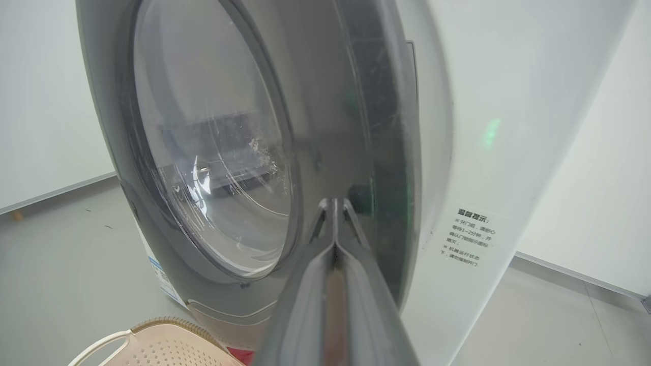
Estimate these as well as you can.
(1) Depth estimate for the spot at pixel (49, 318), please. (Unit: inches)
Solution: Along the camera's viewing axis, the spot at pixel (49, 318) is 19.5 in out.
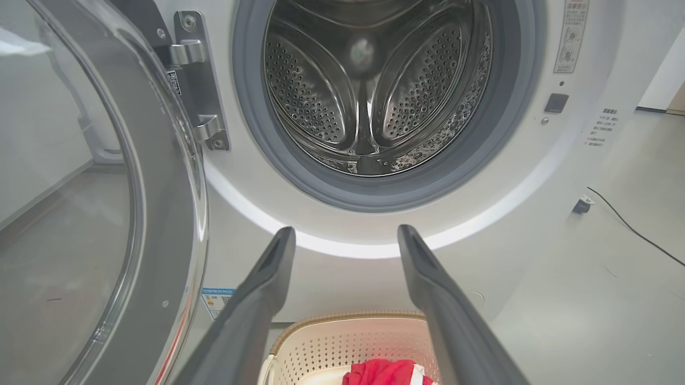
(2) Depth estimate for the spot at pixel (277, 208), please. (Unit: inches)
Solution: Along the camera's viewing axis, the spot at pixel (277, 208) is 14.3 in out.
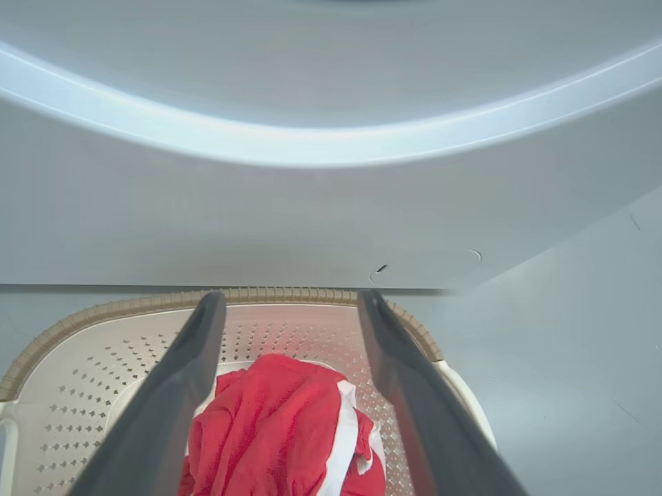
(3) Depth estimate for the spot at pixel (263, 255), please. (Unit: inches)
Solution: Along the camera's viewing axis, the spot at pixel (263, 255) is 11.0 in out.
